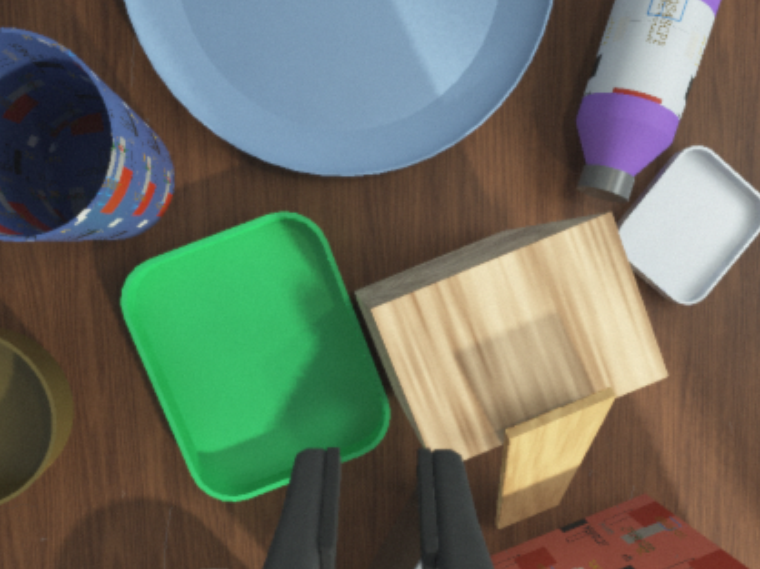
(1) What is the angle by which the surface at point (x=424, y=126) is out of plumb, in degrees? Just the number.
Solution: 63
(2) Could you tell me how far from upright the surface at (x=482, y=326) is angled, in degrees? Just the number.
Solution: 90
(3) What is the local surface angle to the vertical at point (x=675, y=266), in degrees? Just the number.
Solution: 90
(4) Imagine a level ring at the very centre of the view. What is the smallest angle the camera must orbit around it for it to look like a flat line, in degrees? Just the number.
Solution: 85
